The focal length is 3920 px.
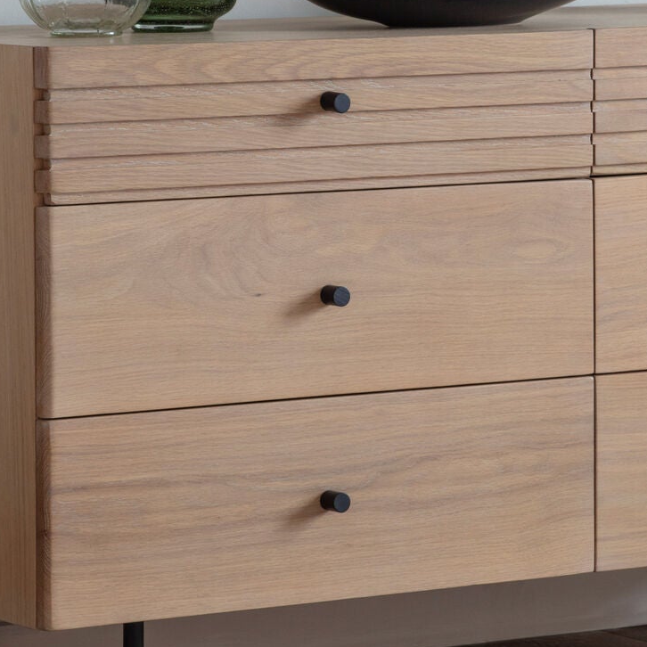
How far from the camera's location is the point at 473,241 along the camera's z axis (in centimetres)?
423

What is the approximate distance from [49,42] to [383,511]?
625 mm

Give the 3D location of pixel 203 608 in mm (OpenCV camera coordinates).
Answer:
(-125, 297, 4103)

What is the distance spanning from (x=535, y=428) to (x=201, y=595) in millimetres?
457

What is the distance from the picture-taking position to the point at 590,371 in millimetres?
4362

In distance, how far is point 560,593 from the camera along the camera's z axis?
517 centimetres

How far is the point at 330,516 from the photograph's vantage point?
4.19 meters

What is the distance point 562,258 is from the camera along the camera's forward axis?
431 centimetres

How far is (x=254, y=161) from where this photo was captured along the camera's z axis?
4059 millimetres

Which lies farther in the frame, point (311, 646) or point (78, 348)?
point (311, 646)

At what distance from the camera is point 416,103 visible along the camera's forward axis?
4.16m

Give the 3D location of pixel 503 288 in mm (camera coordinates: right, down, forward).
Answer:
(196, -38, 4272)

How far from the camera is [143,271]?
398 centimetres

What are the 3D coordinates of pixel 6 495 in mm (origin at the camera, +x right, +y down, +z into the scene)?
(-326, 177, 4056)

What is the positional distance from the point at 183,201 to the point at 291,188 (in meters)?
0.14

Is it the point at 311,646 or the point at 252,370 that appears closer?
the point at 252,370

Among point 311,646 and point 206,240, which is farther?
point 311,646

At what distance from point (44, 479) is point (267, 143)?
1.39 feet

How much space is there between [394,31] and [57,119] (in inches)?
21.1

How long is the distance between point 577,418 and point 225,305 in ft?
1.66

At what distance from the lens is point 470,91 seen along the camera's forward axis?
4201 millimetres
